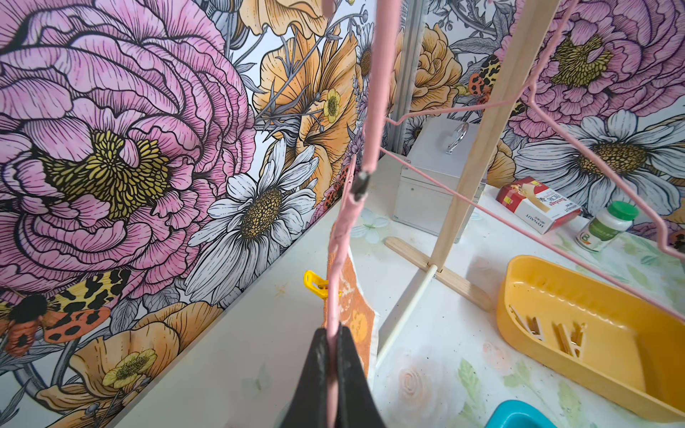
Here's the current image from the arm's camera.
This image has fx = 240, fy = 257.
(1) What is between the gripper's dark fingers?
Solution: A pink cord
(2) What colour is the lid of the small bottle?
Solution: Green
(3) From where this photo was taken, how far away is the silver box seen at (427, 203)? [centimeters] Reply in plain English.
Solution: Approximately 52.9cm.
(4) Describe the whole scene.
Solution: A light tabletop with a faint floral pattern stands against walls covered in large, colourful flower artwork. A wooden stand and pink cord are in front of the camera, with a metal box, a small carton and a bottle further back. A tray holding a few small items sits on the right, and part of another container shows at the bottom edge.
